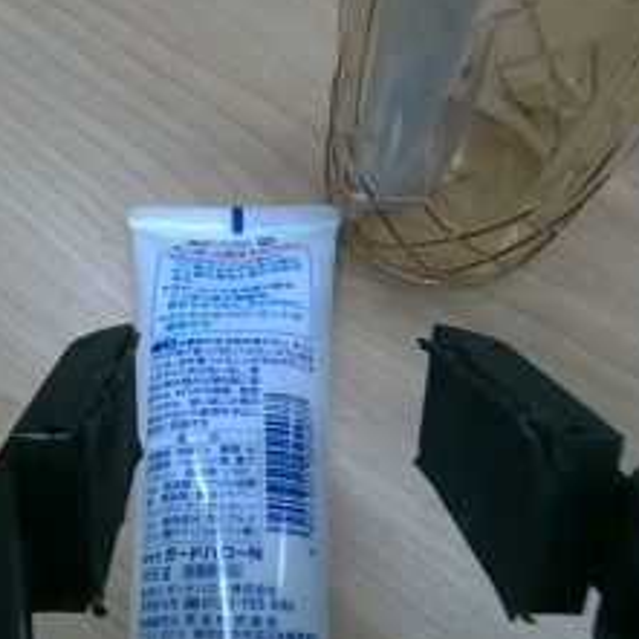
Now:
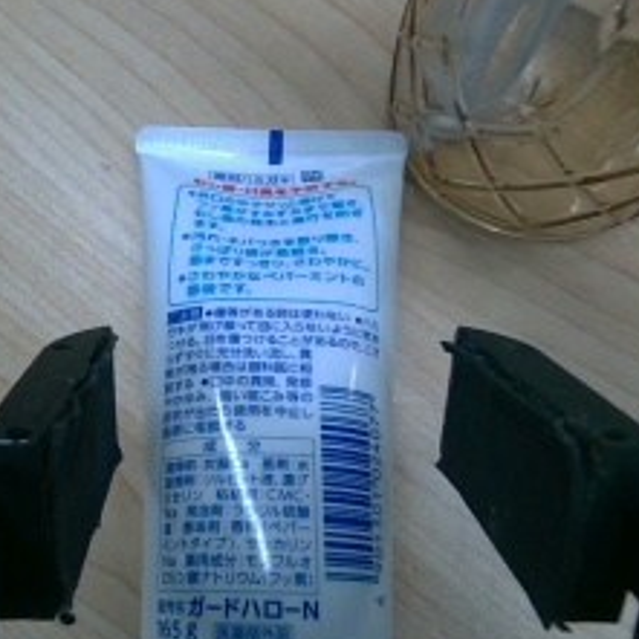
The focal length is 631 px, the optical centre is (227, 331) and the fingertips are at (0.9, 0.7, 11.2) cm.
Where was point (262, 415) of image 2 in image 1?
[221, 415]
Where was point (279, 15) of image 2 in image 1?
[240, 120]
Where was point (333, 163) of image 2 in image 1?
[282, 231]
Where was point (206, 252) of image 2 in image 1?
[181, 299]
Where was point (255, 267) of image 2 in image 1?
[218, 308]
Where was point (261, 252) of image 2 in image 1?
[223, 298]
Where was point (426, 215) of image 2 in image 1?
[359, 269]
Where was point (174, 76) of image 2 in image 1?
[159, 169]
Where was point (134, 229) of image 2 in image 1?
[127, 286]
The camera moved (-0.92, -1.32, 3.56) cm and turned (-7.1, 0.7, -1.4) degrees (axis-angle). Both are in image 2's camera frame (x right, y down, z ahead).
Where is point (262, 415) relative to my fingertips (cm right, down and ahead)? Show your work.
Same point in image 1: (221, 415)
Lens distortion: small
Without the rotation = (221, 415) rotated by (7.1, -0.7, 1.4) degrees = (212, 336)
Shift in y = 336 - 415 = -79 px
Pixels from centre = 336 - 331 = 5 px
Depth = (focal length · move down - pixels from centre · move ahead) / shift = (631 · (-1.32) - 5 · 3.56) / (-79) = (-832.92 - 17.8) / (-79) = -850.72 / (-79) = 10.8 cm
Right of the camera = (x - centre x) · depth / focal length = (262 - 227) · 10.8 / 631 = 0.6 cm
Down from the camera = (y - centre y) · depth / focal length = (415 - 331) · 10.8 / 631 = 1.4 cm
From the fingertips = (right, down, depth) - fingertips = (0.6, 1.4, 10.8) - (0.9, 0.7, 11.2) = (-0.3, 0.7, -0.4) cm
If I closed now, would that point be between the fingertips? yes
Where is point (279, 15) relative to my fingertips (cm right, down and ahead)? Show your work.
Same point in image 1: (240, 120)
Lens distortion: small
Without the rotation = (240, 120) rotated by (7.1, -0.7, 1.4) degrees = (239, 29)
Shift in x = 239 - 279 = -40 px
Pixels from centre = 239 - 227 = 12 px
Depth = (focal length · move right - pixels from centre · move ahead) / shift = (631 · (-0.92) - 12 · 3.56) / (-40) = (-580.52 - 42.72) / (-40) = -623.24 / (-40) = 15.6 cm
Right of the camera = (x - centre x) · depth / focal length = (279 - 227) · 15.6 / 631 = 1.3 cm
Down from the camera = (y - centre y) · depth / focal length = (15 - 331) · 15.6 / 631 = -7.8 cm
From the fingertips = (right, down, depth) - fingertips = (1.3, -7.8, 15.6) - (0.9, 0.7, 11.2) = (0.4, -8.5, 4.4) cm
If I closed now, would that point be between the fingertips? no
